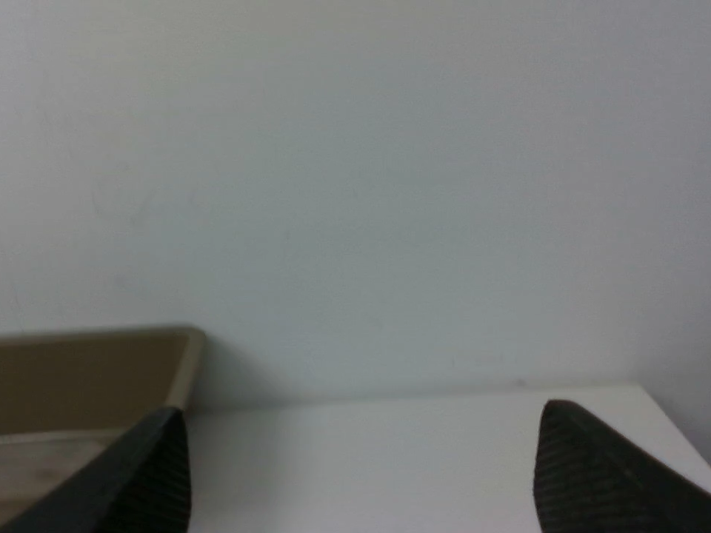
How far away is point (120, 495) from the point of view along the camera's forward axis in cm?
8.7

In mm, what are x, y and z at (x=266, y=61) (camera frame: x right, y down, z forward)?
(-73, -167, 549)

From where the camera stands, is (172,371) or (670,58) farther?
(172,371)

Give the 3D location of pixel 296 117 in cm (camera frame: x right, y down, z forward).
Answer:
(-5.0, -12.6, 56.8)

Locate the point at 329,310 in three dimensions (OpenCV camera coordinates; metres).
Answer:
(-0.024, 0.042, 0.635)

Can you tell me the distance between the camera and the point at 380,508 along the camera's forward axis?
19.69 inches

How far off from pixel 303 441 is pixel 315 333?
108 mm

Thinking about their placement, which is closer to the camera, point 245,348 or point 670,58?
point 670,58

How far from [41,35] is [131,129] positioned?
9.6cm

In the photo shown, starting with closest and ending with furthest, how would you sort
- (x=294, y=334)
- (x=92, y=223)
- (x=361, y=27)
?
(x=361, y=27) → (x=92, y=223) → (x=294, y=334)

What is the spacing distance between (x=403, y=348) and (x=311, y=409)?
107mm

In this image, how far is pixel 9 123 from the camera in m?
0.557

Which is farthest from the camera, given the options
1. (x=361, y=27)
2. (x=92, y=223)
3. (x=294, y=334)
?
(x=294, y=334)

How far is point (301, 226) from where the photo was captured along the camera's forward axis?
604 mm

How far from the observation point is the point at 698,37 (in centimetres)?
56.2

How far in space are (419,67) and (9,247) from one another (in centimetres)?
39.1

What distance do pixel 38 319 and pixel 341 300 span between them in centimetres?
28.4

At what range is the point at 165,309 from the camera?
2.055 feet

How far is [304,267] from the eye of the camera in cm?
61.8

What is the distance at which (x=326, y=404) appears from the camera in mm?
647

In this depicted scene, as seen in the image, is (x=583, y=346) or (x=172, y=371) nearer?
(x=172, y=371)

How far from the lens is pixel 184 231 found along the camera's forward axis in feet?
1.966

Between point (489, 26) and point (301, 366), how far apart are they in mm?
349
